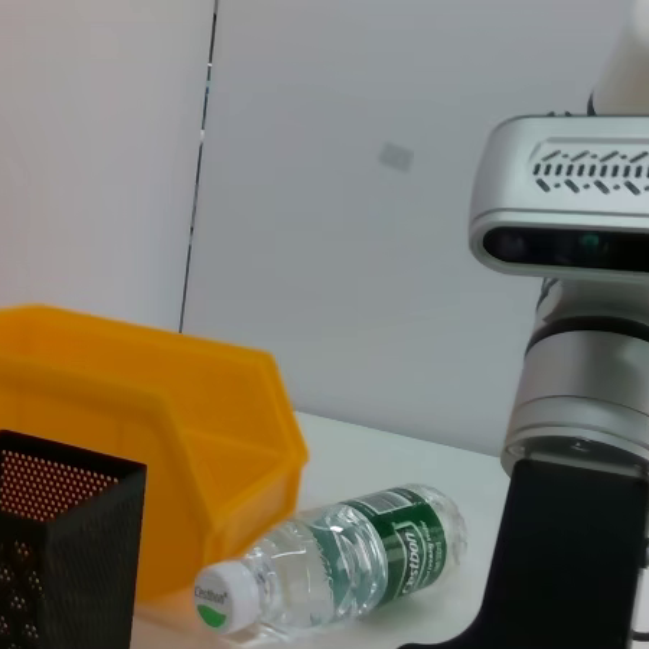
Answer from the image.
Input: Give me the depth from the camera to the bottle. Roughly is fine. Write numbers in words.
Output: Four hundred forty millimetres
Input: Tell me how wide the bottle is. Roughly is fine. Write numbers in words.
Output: Fifty-eight millimetres
